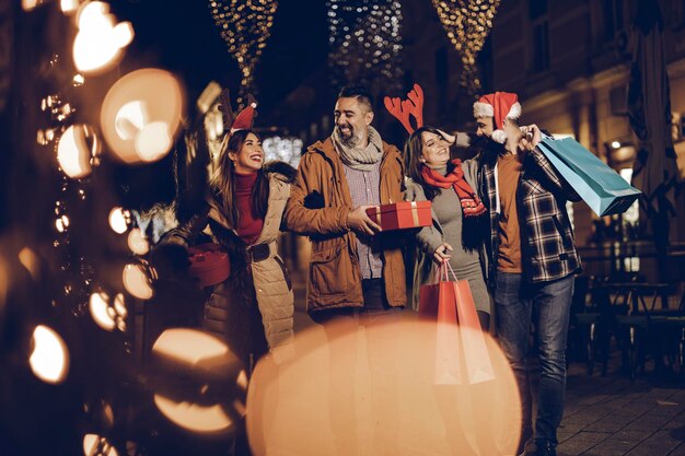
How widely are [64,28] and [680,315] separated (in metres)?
6.00

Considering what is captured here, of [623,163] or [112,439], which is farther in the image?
[623,163]

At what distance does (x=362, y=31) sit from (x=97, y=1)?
1625 cm

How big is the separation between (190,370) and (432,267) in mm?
1473

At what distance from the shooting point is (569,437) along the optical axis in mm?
4988

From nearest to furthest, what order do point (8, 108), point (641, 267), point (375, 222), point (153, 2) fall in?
point (8, 108) < point (375, 222) < point (153, 2) < point (641, 267)

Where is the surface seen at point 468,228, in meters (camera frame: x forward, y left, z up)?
(4.74, -0.74, 0.00)

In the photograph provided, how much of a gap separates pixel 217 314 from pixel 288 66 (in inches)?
287

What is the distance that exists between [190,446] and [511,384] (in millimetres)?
1797

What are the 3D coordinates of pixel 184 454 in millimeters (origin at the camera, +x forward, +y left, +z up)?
(4031, 787, -1127)

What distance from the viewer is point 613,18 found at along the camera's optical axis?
61.5ft

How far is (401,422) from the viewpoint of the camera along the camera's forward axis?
545 centimetres

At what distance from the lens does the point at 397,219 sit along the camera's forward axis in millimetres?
4215

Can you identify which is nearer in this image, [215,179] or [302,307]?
[215,179]

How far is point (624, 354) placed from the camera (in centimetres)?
749

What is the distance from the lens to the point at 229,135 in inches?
185

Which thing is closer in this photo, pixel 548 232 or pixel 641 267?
pixel 548 232

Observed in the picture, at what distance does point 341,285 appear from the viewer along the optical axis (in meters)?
4.46

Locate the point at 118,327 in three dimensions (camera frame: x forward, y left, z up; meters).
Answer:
(2.96, 0.82, -0.36)

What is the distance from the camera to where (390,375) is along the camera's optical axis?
14.7ft

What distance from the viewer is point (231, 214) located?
460 cm

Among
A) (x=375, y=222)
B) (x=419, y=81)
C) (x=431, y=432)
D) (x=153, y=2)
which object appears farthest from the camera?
(x=419, y=81)

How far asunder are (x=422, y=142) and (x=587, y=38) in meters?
16.4
